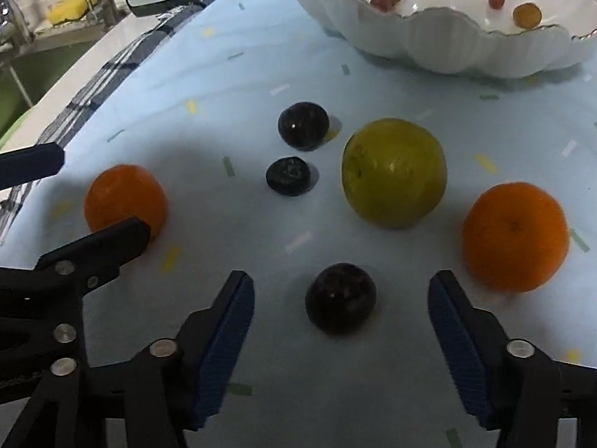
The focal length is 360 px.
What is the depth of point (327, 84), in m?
0.241
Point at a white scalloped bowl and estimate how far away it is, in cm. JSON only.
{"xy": [454, 44], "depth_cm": 18.9}
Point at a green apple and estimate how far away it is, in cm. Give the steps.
Location: (392, 174)
Edges: (394, 118), (394, 228)
Apparent size = 228 - 118 = 110 px
Actual size ≈ 4.8 cm
Distance from the camera = focal length · actual size / apparent size = 360 · 4.8 / 110 = 15.7 cm
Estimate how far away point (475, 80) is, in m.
0.240
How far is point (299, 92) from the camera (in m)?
0.236
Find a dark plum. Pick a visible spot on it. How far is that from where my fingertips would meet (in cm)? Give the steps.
Where the fingertips would meet: at (344, 278), depth ≈ 12.9 cm
Dark plum: at (341, 299), depth ≈ 12.7 cm
Forward = object depth - fingertip depth = 12.7 - 12.9 = -0.2 cm
Right of the fingertips ≈ -0.1 cm
Down from the fingertips ≈ 0.8 cm
Total distance = √(forward² + right² + down²) = √((-0.2)² + (-0.1)² + 0.8²) = 0.8 cm
